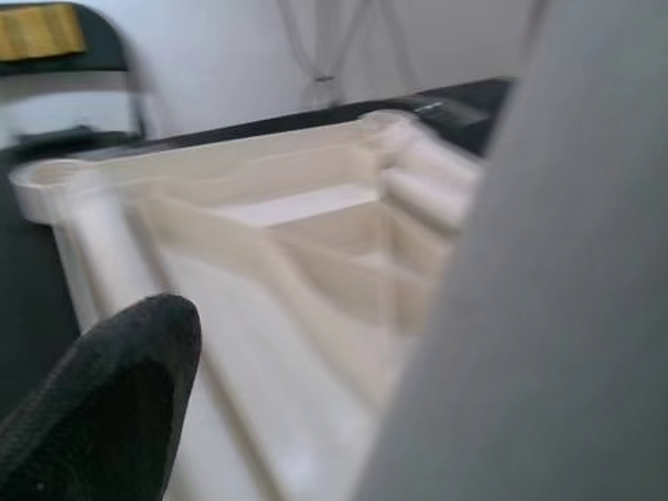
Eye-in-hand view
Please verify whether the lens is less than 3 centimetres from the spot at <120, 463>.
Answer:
No
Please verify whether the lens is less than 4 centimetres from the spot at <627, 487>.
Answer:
No
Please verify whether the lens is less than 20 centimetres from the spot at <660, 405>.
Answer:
Yes
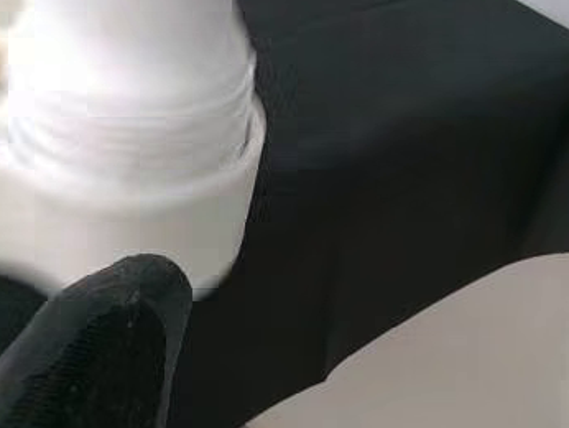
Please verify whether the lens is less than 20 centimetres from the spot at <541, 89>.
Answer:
No
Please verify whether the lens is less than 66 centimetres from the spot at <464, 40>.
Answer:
Yes
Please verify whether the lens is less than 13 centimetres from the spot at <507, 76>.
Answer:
No
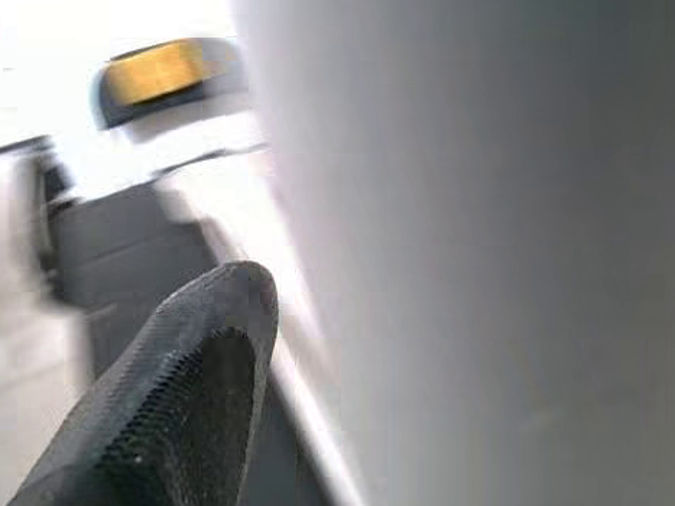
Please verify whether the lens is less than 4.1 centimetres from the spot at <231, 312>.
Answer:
No
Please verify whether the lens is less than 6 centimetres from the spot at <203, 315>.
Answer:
No
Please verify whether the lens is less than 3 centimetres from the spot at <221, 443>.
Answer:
No
